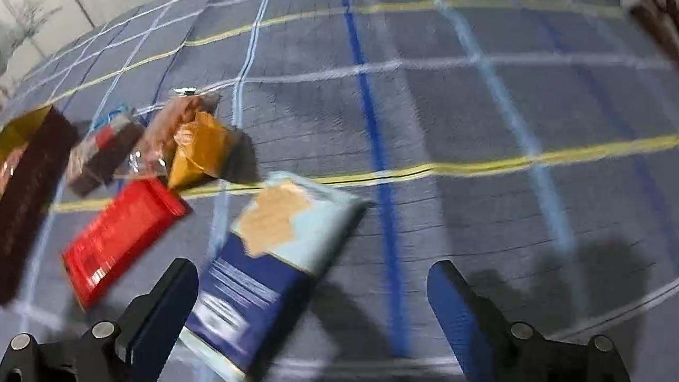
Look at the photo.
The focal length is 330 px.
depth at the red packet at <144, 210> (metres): 0.208
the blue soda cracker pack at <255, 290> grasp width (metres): 0.056
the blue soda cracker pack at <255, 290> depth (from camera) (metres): 0.154
